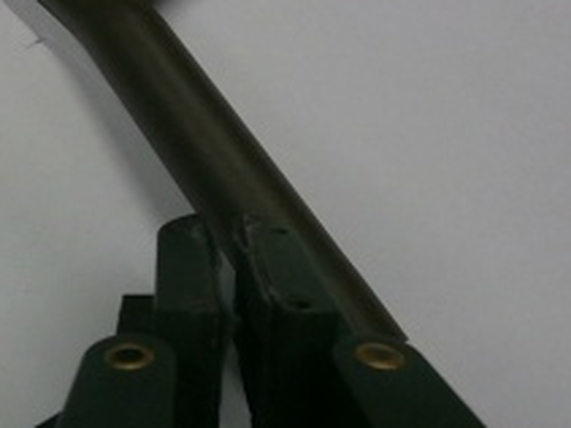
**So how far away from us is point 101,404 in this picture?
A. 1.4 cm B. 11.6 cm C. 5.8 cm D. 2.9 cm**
C. 5.8 cm

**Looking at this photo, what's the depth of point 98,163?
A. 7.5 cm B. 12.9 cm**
B. 12.9 cm

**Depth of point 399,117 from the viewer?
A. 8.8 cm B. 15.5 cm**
B. 15.5 cm

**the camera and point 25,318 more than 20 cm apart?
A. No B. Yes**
A. No

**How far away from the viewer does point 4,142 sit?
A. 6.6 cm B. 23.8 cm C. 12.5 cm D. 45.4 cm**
C. 12.5 cm

